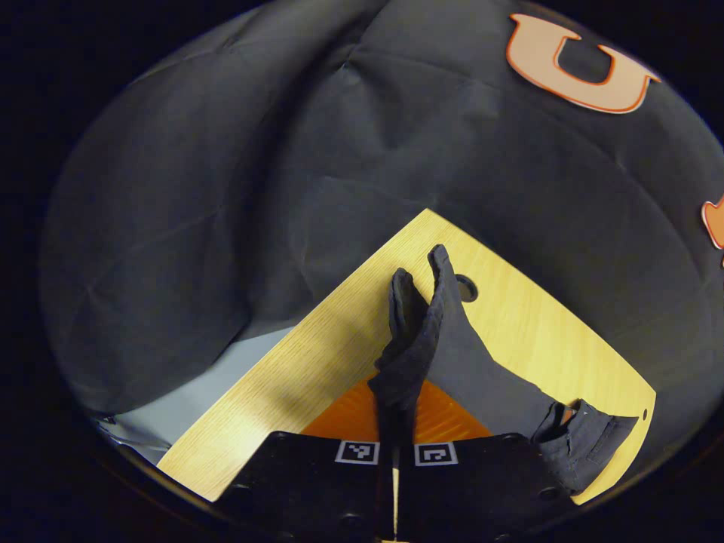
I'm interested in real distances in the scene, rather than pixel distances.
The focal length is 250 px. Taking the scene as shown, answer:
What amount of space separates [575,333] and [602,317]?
10.7 centimetres

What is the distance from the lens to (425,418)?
87 mm

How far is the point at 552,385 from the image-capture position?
28.7 centimetres

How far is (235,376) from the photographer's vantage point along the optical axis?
885 millimetres

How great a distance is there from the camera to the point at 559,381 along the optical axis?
0.293 m

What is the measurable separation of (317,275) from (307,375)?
616 mm

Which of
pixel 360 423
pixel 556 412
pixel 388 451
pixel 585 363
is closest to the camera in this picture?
pixel 388 451

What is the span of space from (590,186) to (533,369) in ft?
1.307

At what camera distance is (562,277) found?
409 millimetres

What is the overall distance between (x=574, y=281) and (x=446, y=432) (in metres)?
0.551

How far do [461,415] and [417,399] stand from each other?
1.02 inches

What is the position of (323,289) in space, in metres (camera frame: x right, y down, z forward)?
(-0.144, 0.073, 0.880)

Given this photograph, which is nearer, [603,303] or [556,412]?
[556,412]

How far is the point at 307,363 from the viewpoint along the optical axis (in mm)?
239

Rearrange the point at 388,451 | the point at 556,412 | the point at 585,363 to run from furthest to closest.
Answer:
the point at 585,363 > the point at 556,412 > the point at 388,451

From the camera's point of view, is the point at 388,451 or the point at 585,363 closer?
the point at 388,451

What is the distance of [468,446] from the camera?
0.184 feet

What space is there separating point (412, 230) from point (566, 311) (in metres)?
0.449

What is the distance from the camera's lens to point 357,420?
89mm

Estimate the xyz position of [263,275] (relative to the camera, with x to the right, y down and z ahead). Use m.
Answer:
(-0.312, 0.013, 0.719)

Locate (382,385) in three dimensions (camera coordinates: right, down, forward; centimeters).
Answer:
(1.0, 7.2, 12.0)

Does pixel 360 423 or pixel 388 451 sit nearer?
pixel 388 451

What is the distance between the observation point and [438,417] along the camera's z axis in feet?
0.284
